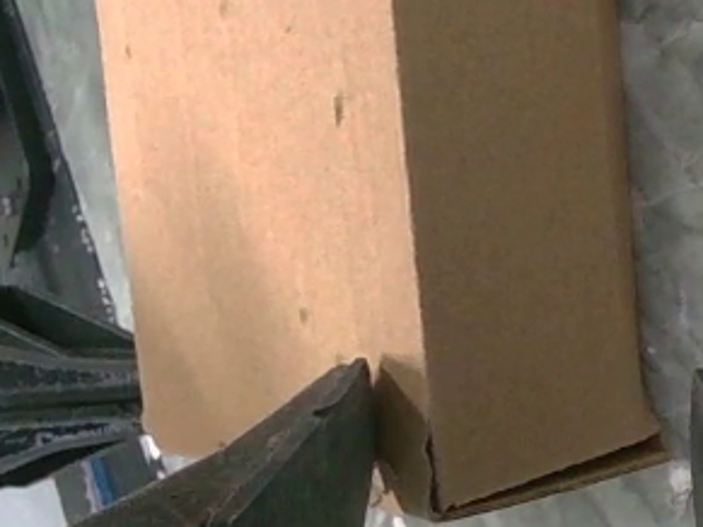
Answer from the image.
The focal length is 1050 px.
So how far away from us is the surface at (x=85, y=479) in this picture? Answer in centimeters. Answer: 45.5
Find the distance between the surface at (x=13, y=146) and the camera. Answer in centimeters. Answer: 47.7
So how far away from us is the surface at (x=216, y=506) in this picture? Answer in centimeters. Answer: 9.5
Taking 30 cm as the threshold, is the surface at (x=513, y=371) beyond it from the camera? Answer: no
